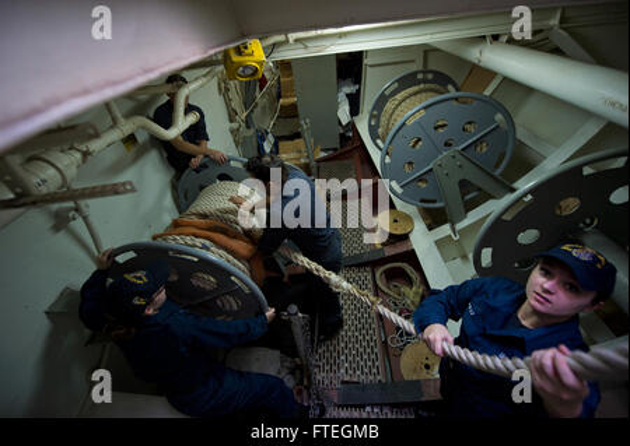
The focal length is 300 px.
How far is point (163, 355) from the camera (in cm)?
144.0
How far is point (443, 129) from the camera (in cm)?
219.9
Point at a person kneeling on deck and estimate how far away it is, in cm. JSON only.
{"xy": [182, 346], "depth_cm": 152.3}
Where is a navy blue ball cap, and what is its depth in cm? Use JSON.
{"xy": [585, 266], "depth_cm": 88.0}
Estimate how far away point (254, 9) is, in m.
1.238
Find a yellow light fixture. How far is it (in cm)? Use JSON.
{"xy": [244, 60], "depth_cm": 159.0}
